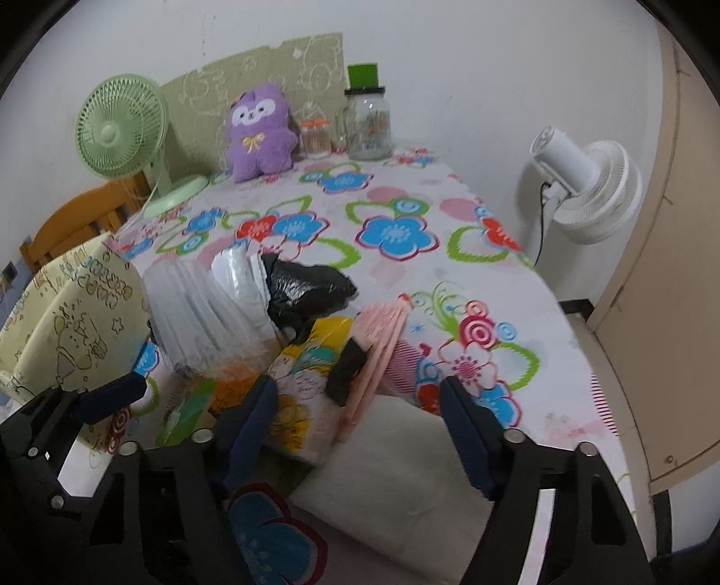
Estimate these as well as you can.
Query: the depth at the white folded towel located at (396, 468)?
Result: ~106 mm
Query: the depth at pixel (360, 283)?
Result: ~222 mm
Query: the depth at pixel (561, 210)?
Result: ~481 mm
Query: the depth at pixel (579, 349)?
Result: ~155 mm
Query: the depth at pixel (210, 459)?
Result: ~67 mm
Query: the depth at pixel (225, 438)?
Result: ~73 mm
